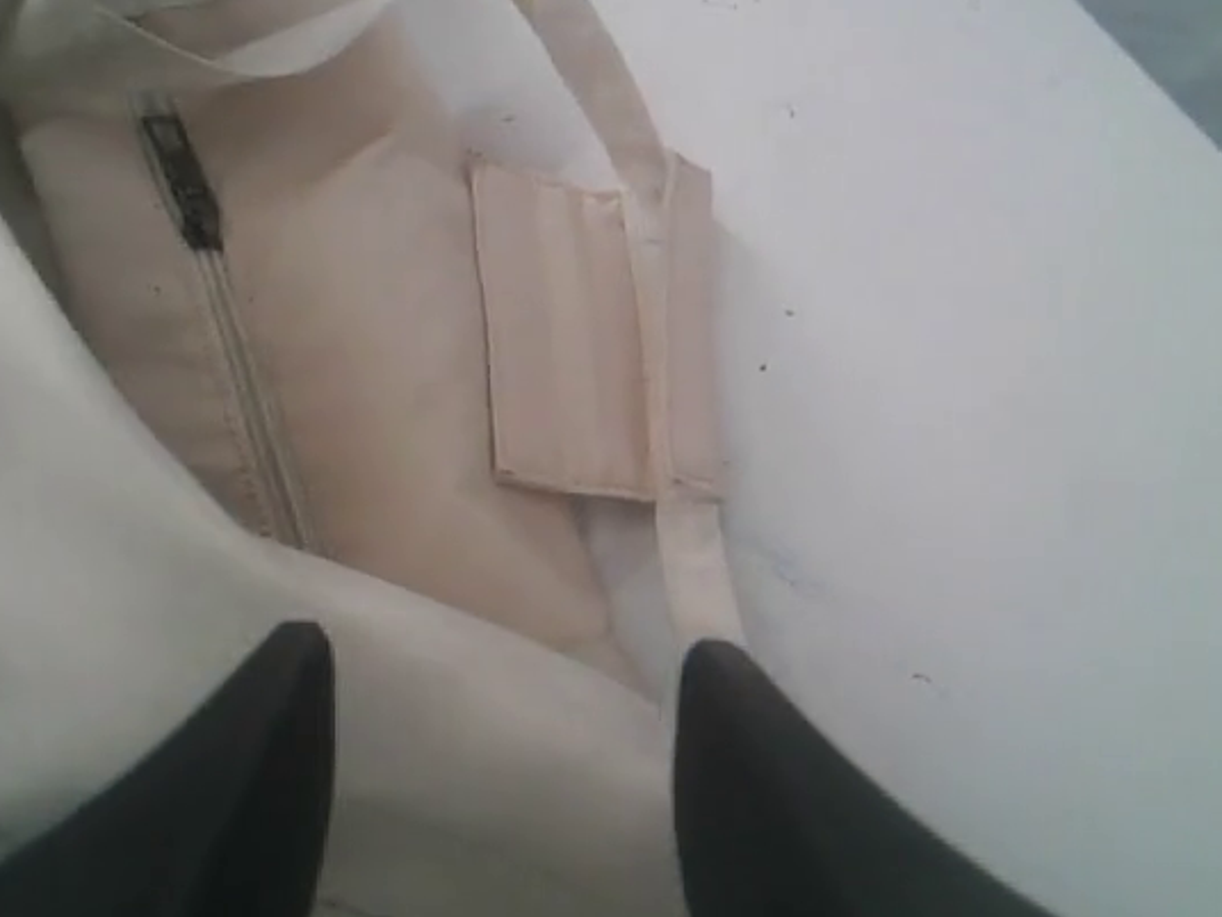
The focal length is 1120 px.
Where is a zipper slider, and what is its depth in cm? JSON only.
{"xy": [199, 213], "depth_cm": 30.4}
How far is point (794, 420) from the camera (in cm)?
35.0
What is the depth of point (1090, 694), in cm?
35.3
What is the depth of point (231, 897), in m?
0.079
